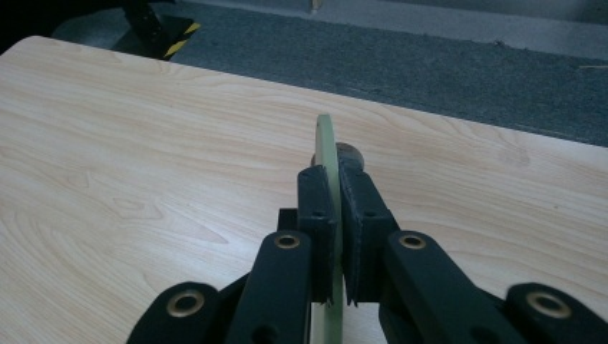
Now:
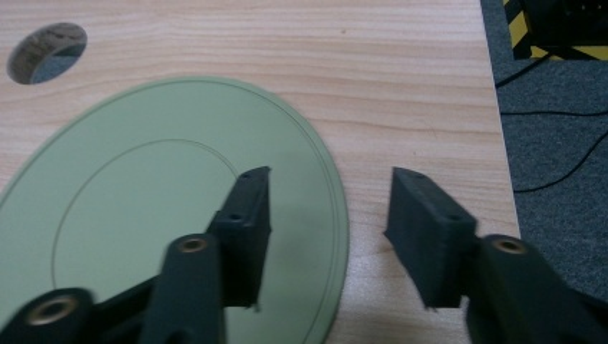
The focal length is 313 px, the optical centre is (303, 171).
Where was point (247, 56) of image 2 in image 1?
[484, 207]
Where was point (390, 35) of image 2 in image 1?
[593, 219]
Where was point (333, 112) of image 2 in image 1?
[551, 268]
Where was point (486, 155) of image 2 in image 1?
out of view
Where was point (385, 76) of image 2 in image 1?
[590, 251]
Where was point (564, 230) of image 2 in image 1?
out of view
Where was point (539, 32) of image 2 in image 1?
out of view
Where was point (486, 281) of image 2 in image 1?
on the gripper
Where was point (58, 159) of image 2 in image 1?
hidden
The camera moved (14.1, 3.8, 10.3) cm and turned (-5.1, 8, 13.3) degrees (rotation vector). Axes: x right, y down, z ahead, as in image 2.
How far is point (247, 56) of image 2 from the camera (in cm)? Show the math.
In image 1: (484, 207)
Lens distortion: small
Without the rotation = (484, 207) rotated by (5.1, -8, -13.3) degrees = (430, 143)
Shift in x = 430 − 247 = 183 px
Pixels from centre = 430 − 303 = 127 px
Depth = (focal length × move right − pixels from centre × move ahead) ÷ shift = (313 × 14.1 − 127 × 10.3) ÷ 183 = (4413.3 − 1308.1) ÷ 183 = 3105.2 ÷ 183 = 17.0 cm
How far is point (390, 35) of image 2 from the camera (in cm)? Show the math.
In image 1: (593, 219)
Lens distortion: small
Without the rotation = (593, 219) rotated by (5.1, -8, -13.3) degrees = (521, 132)
Shift in x = 521 − 390 = 131 px
Pixels from centre = 521 − 303 = 218 px
Depth = (focal length × move right − pixels from centre × move ahead) ÷ shift = (313 × 14.1 − 218 × 10.3) ÷ 131 = (4413.3 − 2245.4) ÷ 131 = 2167.9 ÷ 131 = 16.5 cm
